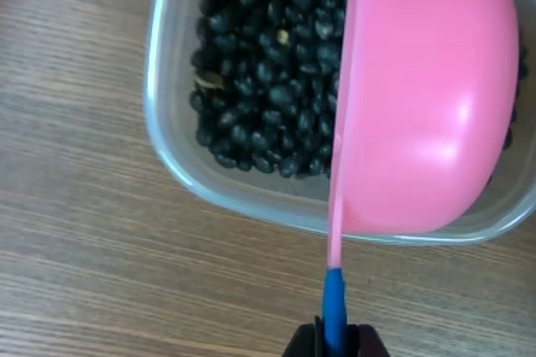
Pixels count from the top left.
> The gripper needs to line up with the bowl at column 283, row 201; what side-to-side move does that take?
left by 2.2 cm
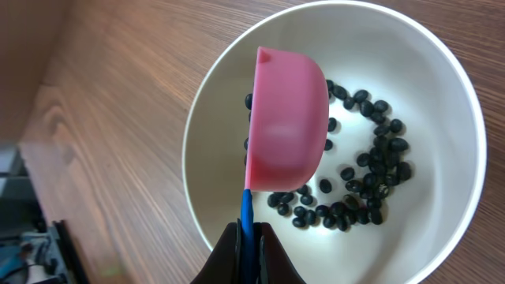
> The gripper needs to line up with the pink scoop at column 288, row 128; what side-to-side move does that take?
right by 1.4 cm
